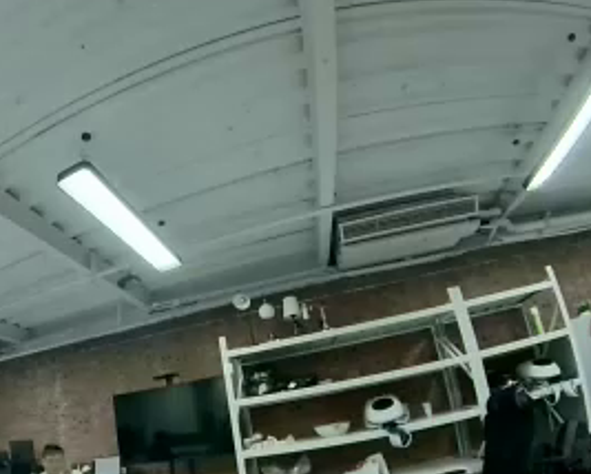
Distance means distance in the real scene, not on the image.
Euclidean distance the spot at x=167, y=326 to the spot at x=306, y=430:
6 feet
distance camera to the spot at x=167, y=326:
11 feet
dist the spot at x=213, y=357 to the spot at x=255, y=275:
3 feet
far object the spot at x=319, y=275 vs the spot at x=306, y=430:
The spot at x=319, y=275
direct distance the spot at x=198, y=315–the spot at x=16, y=258:
6 feet
larger camera distance the spot at x=213, y=357 or the spot at x=16, y=258:
The spot at x=213, y=357
